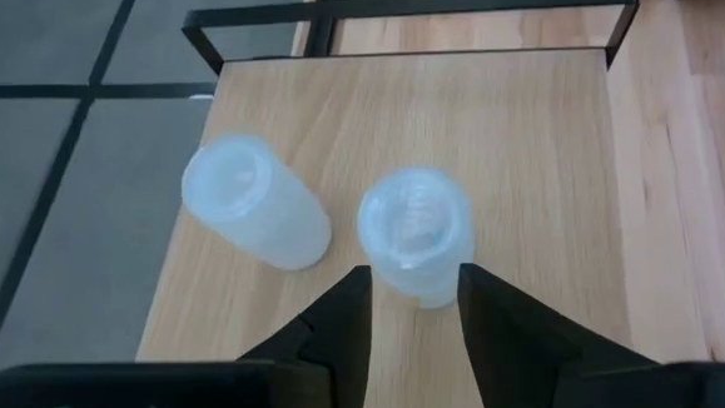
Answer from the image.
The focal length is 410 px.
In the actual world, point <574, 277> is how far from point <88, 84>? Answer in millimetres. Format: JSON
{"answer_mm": 2067}
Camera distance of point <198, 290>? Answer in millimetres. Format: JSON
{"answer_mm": 181}
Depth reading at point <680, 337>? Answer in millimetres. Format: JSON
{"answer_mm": 255}
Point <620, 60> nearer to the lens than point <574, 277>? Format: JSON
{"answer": false}
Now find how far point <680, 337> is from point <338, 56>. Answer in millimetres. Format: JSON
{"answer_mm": 280}
